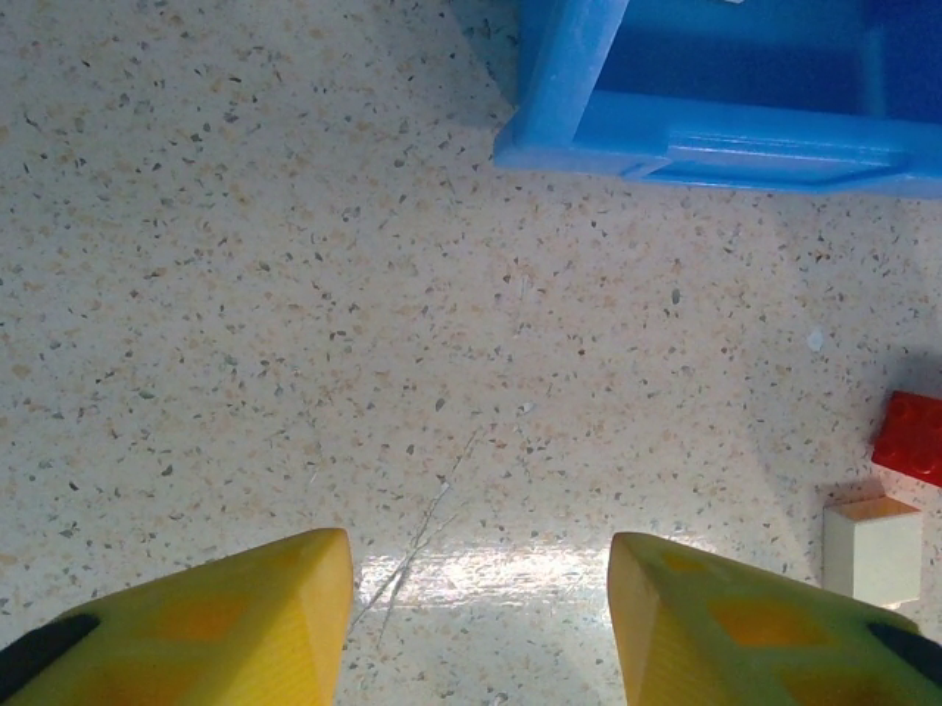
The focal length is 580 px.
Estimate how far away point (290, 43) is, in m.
0.177
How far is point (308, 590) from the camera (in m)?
0.072
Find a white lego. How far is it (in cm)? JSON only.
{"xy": [872, 536], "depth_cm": 22.2}
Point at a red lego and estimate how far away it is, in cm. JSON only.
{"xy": [907, 447], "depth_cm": 22.1}
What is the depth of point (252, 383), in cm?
18.7
